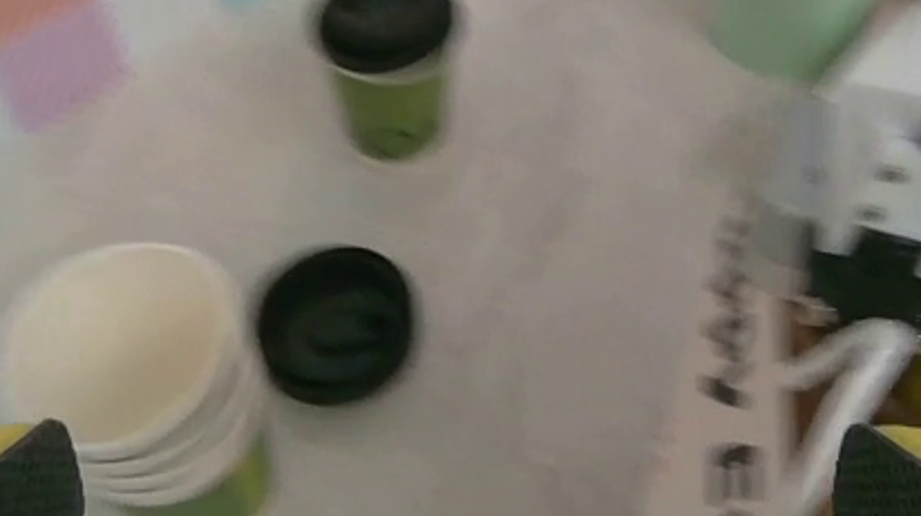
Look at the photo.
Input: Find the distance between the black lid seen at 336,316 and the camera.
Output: 0.489 m
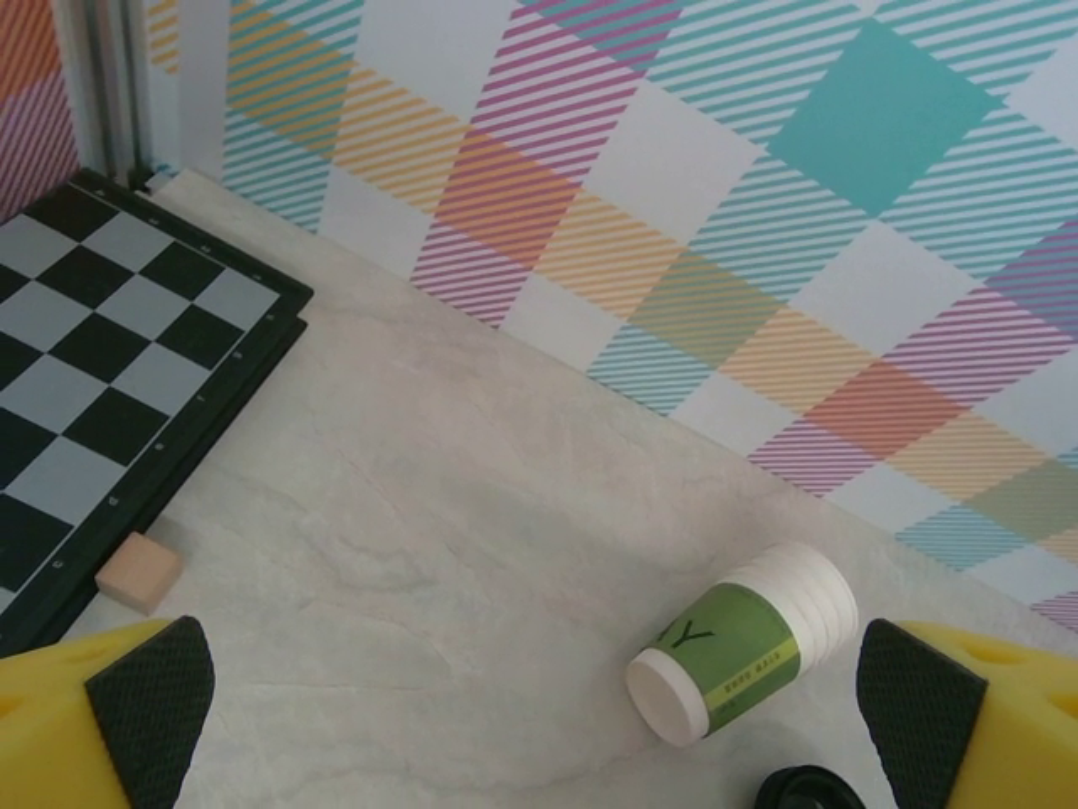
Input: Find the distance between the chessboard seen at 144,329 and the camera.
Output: 0.416 m
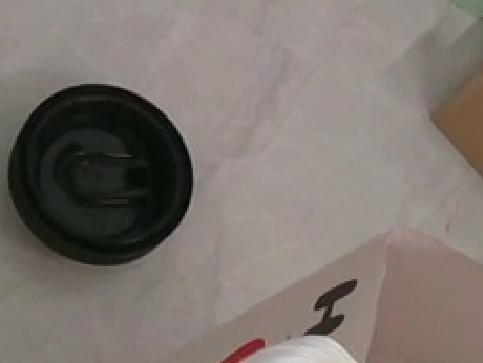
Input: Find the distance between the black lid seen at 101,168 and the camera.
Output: 0.418 m
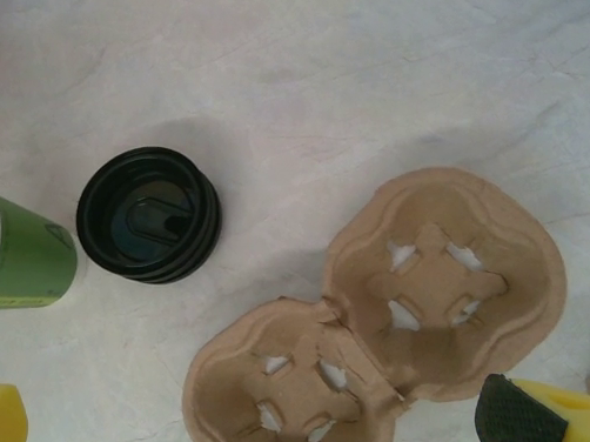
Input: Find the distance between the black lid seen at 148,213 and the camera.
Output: 0.324 m
